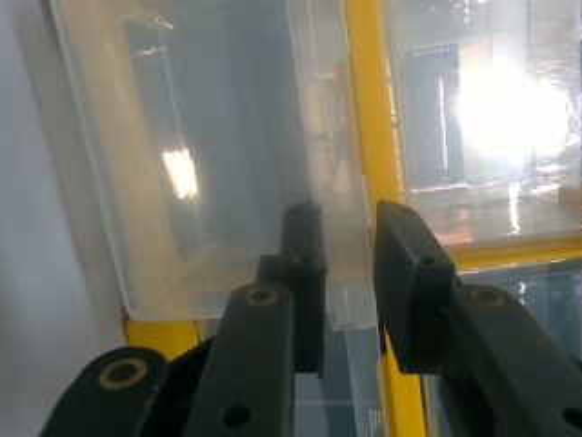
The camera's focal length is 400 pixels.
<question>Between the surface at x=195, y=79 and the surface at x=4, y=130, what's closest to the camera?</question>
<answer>The surface at x=4, y=130.</answer>
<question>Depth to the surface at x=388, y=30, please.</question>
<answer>Approx. 13.8 cm.</answer>
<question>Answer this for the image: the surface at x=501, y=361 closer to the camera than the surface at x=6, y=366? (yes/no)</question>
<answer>Yes.</answer>
